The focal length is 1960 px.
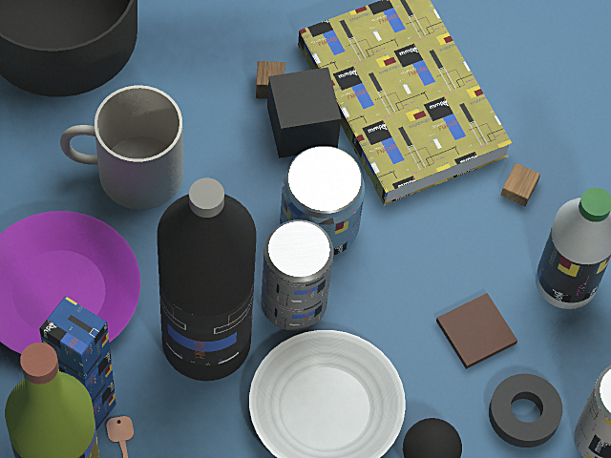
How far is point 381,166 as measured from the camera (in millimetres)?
2002

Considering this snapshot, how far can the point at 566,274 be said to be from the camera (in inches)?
75.05

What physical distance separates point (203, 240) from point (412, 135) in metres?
0.402

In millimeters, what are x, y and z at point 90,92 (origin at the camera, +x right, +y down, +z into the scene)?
(-226, -144, 2060)

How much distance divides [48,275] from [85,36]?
11.13 inches

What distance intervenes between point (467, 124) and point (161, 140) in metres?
0.317

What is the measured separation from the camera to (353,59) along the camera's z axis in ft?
6.754

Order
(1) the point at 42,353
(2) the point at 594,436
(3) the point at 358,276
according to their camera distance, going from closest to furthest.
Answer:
(1) the point at 42,353 → (2) the point at 594,436 → (3) the point at 358,276

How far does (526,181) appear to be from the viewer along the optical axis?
2.016 meters

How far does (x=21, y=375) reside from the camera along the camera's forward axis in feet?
6.276

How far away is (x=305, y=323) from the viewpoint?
193.1 centimetres

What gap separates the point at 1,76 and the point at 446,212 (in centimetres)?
48.9

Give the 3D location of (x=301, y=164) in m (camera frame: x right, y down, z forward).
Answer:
(-0.004, -0.063, 1.920)

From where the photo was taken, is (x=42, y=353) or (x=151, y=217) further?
(x=151, y=217)

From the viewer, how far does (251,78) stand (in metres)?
2.077

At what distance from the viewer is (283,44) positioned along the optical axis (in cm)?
209.8

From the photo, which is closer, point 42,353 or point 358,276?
point 42,353
